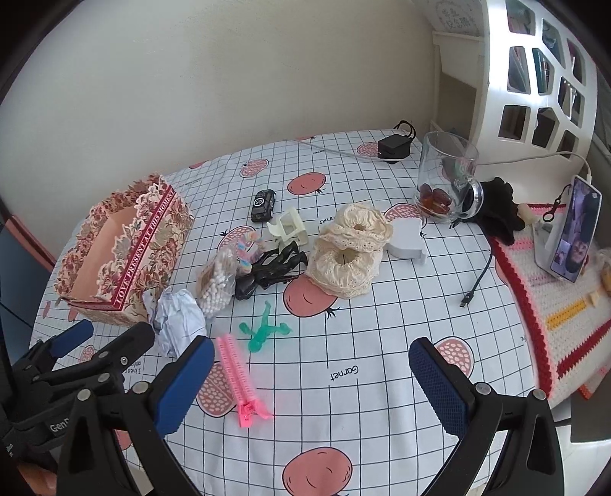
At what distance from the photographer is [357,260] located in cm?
26.5

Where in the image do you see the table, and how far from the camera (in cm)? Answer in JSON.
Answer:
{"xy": [382, 420], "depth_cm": 19.2}

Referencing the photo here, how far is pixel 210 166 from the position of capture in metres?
0.526

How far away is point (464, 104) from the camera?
1.371 ft

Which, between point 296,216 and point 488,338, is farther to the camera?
point 296,216

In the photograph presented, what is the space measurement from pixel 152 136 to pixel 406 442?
2.854 feet

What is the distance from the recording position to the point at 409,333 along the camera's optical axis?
0.237 m

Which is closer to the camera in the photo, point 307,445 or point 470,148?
point 307,445

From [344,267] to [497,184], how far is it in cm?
34.1

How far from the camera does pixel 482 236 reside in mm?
286

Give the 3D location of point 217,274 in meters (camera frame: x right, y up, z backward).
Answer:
(-0.108, -0.006, -0.263)

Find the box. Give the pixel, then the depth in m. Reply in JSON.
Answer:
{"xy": [153, 244], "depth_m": 0.296}

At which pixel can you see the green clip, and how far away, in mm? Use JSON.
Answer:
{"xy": [264, 330], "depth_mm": 249}

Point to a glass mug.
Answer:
[447, 179]

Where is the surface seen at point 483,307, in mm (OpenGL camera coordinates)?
(218, -47, -232)

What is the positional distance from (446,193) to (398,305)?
0.170 meters

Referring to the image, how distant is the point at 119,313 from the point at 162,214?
0.171 m

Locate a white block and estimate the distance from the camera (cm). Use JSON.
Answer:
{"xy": [407, 242], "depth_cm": 27.5}

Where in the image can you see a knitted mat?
[554,313]

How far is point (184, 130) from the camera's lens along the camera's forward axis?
51.2 cm

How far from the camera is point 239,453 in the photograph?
0.618 ft

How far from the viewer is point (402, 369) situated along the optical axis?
0.715ft
